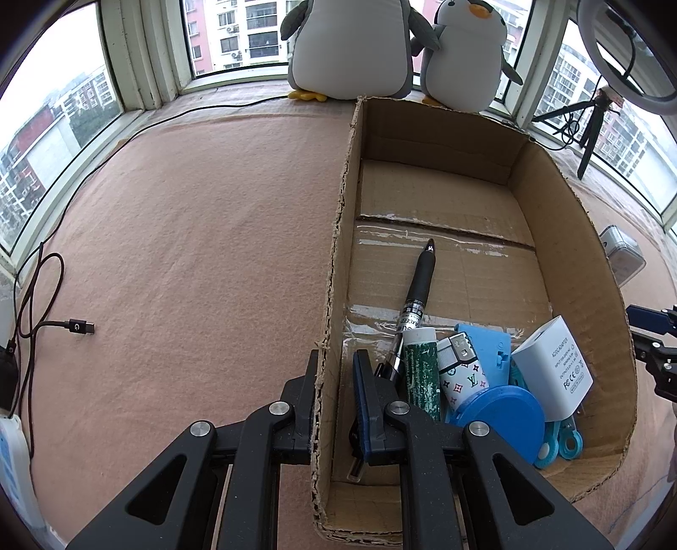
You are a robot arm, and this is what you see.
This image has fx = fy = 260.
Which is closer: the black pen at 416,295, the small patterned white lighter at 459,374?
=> small patterned white lighter
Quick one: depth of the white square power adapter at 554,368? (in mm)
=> 89
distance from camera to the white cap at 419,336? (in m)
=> 0.112
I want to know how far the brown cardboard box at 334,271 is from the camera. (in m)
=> 0.092
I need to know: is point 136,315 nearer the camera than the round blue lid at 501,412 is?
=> no
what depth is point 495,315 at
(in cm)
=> 14.7
